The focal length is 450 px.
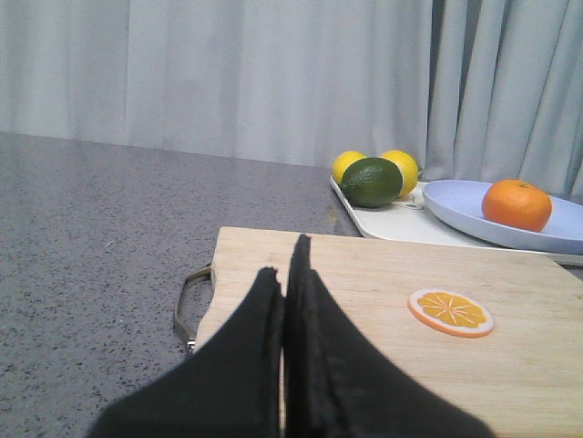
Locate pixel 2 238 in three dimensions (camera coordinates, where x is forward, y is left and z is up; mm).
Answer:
(374, 241, -33)

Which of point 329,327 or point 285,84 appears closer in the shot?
point 329,327

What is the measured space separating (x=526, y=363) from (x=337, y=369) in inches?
9.91

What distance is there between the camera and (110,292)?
316 millimetres

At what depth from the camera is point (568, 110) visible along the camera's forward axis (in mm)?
811

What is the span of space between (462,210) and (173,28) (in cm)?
50.8

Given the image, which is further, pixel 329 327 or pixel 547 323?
pixel 547 323

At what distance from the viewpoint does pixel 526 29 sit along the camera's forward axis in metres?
0.747

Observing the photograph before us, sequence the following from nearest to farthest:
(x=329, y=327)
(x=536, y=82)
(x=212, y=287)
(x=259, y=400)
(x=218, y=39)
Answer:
(x=259, y=400) < (x=329, y=327) < (x=212, y=287) < (x=218, y=39) < (x=536, y=82)

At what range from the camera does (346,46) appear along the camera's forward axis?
0.732m

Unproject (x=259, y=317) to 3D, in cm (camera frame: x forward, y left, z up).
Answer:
(9.3, 0.7, -2.5)

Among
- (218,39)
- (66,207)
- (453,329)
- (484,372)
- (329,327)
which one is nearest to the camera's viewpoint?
(329,327)

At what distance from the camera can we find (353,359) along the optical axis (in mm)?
76

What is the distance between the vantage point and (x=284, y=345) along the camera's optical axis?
0.362 feet

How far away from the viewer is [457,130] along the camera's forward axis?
0.800 meters

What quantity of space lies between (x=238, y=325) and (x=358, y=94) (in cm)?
71.2

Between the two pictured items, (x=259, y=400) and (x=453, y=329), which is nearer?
(x=259, y=400)

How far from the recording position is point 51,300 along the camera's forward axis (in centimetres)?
29.7

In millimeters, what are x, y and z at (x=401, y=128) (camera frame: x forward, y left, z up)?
(783, -191, 123)

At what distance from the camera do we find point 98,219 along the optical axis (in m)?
0.440

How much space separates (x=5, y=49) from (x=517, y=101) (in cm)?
83.4

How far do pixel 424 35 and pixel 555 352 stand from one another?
0.569 metres

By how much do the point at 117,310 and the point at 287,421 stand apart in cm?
23.4
